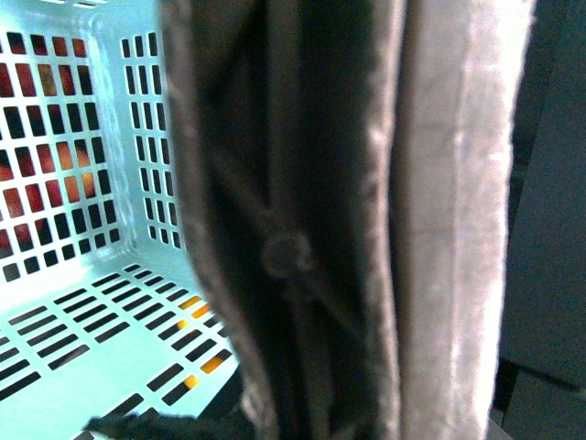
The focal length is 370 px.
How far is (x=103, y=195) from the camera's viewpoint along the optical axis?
0.31 meters

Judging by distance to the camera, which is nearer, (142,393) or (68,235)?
(142,393)

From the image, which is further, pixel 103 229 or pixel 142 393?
pixel 103 229

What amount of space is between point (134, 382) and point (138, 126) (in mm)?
193

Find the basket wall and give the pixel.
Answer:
(137, 137)

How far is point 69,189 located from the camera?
0.945 ft

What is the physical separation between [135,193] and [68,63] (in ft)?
0.36

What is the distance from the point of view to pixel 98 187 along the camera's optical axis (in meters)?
0.31

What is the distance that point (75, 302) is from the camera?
285mm

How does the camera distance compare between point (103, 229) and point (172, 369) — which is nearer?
point (172, 369)

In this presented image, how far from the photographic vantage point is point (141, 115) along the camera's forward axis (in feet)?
0.95

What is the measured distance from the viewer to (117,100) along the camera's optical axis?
0.29 meters

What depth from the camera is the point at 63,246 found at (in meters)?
0.29

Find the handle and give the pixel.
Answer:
(303, 230)

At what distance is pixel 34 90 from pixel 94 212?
101 millimetres

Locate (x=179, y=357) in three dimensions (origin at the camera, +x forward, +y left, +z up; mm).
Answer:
(238, 74, -87)

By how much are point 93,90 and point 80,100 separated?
0.044 feet

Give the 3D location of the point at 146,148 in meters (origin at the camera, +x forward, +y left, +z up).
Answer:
(0.299, 0.119, 0.063)

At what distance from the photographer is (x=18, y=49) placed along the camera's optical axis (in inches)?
9.54
